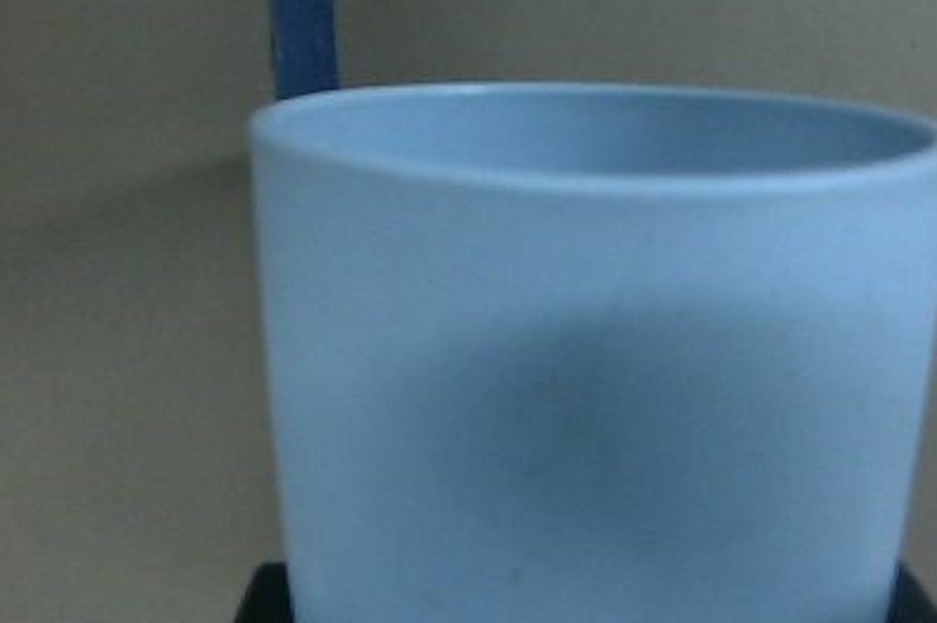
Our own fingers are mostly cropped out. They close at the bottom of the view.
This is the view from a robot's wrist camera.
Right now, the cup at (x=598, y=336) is 7 cm from the gripper tips.
